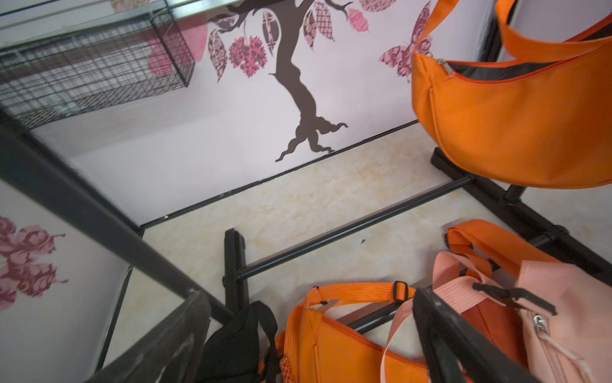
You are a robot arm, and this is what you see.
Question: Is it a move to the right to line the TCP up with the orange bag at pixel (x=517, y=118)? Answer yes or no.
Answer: yes

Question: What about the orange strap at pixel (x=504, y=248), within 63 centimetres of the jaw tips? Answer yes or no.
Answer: yes

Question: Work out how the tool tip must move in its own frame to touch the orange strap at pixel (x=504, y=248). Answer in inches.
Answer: right: 12.4 inches, down: 6.0 inches, forward: 7.9 inches

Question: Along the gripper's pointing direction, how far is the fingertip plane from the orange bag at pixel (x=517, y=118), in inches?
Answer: 8.3 inches

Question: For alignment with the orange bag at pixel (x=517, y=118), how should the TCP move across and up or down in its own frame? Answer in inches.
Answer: right: 10.4 inches, up: 1.4 inches

